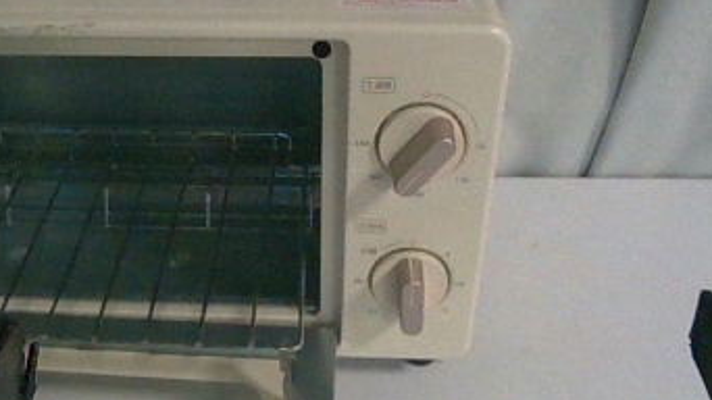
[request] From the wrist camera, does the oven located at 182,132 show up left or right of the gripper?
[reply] left
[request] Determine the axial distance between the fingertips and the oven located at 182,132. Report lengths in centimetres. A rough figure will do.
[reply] 40 centimetres
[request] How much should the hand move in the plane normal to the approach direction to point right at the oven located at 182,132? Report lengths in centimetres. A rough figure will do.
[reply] left by 6 centimetres, down by 20 centimetres
